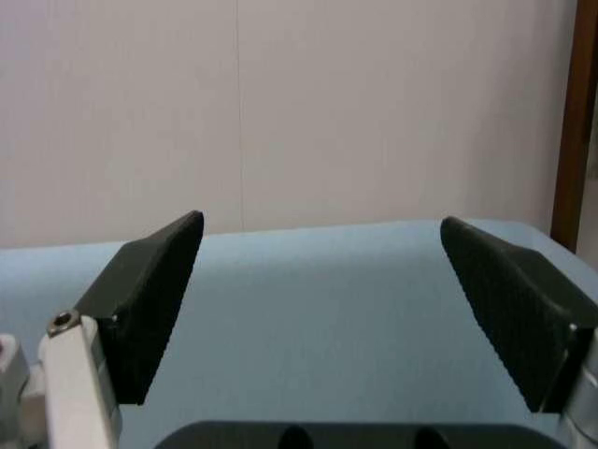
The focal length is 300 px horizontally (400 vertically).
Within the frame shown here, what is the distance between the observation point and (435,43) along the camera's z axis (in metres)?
0.646

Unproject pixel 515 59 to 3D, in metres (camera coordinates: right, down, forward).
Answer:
(0.503, -0.286, 0.691)

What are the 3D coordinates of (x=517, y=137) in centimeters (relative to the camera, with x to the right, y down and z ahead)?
(53.2, -15.9, 72.6)

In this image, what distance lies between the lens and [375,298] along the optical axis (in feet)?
1.909

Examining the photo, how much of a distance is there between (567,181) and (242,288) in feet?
2.579

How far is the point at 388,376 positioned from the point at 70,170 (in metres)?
0.702

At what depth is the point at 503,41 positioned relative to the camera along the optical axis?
0.677 m

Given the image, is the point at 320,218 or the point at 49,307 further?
the point at 320,218

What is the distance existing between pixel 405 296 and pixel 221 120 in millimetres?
442

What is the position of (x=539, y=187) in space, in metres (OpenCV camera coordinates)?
(0.615, -0.073, 0.761)

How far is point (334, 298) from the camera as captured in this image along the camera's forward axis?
22.33 inches

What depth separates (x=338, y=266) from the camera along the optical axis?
0.570m

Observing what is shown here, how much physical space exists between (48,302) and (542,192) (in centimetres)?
107.6

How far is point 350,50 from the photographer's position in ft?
1.991

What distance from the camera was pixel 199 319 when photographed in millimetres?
518

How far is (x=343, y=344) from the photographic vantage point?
57.6cm

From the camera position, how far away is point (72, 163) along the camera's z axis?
1.951 ft

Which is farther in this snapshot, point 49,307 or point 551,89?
point 551,89

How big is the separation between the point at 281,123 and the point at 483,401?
24.32 inches

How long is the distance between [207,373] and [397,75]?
22.78 inches
